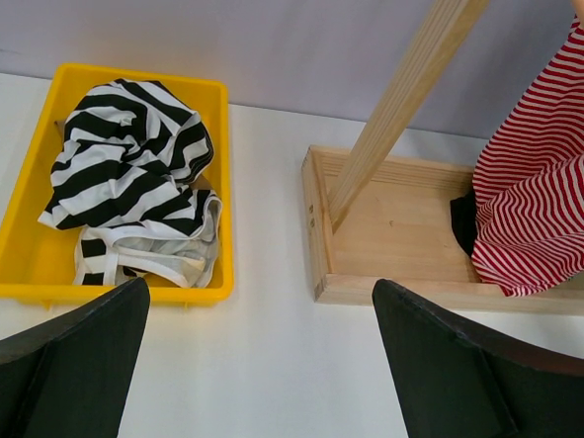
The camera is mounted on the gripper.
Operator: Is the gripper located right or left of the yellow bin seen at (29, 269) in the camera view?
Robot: right
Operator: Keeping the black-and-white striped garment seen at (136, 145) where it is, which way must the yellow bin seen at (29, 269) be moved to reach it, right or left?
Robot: right
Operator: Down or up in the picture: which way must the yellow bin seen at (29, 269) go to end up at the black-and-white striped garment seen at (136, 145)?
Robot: up
